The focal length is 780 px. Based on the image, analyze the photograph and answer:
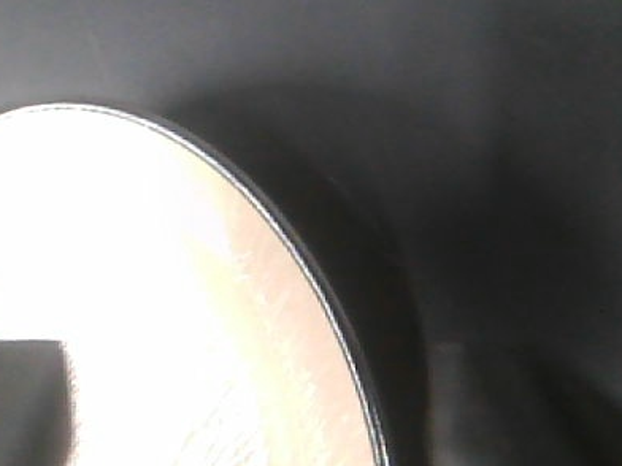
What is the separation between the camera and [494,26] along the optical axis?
0.705ft

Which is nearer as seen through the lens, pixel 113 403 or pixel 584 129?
pixel 584 129

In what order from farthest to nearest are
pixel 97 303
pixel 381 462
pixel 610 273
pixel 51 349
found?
1. pixel 97 303
2. pixel 610 273
3. pixel 381 462
4. pixel 51 349

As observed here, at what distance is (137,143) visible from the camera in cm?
21.2

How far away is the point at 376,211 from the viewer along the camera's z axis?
23.3 centimetres

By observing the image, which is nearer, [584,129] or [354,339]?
[354,339]

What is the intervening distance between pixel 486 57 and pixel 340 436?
0.353 feet

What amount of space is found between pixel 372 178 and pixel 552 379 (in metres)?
0.138

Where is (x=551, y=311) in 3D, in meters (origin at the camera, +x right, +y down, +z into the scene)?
(0.062, 0.020, 0.213)

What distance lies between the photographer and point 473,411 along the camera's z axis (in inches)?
3.94

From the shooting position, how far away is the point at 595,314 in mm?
208

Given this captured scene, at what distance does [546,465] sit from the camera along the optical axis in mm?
84

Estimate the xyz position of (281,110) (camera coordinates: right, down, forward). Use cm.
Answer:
(-0.9, -3.9, 24.4)

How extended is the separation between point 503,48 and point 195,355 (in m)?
0.120

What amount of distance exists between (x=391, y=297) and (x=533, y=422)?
142mm

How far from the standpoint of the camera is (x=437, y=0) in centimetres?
22.1

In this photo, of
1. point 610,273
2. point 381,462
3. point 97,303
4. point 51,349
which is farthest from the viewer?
point 97,303

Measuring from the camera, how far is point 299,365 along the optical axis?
0.639ft

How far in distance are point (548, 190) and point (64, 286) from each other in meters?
0.150

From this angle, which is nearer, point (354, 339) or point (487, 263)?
point (354, 339)

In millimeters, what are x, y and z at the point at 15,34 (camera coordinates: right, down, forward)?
(-115, -78, 297)

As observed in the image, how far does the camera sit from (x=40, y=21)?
0.290 meters

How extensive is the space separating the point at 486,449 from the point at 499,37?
0.146 metres
